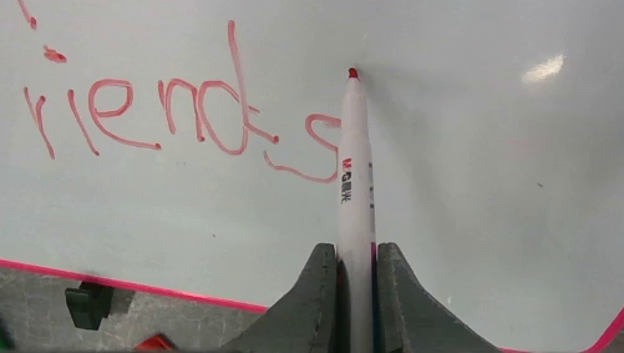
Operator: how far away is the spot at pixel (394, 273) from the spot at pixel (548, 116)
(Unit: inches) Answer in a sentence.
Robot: The distance of the spot at pixel (548, 116) from the spot at pixel (394, 273) is about 4.2 in.
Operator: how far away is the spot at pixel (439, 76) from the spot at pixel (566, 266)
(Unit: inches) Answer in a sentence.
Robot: The distance of the spot at pixel (566, 266) from the spot at pixel (439, 76) is about 4.4 in.
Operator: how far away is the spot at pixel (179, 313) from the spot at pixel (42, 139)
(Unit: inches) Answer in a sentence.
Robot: The distance of the spot at pixel (42, 139) from the spot at pixel (179, 313) is about 5.4 in.
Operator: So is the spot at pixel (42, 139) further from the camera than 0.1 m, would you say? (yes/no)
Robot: yes
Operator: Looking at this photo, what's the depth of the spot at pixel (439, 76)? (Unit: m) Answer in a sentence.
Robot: The spot at pixel (439, 76) appears at a camera distance of 0.183 m.
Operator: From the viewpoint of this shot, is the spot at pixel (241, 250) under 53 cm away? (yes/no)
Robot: yes
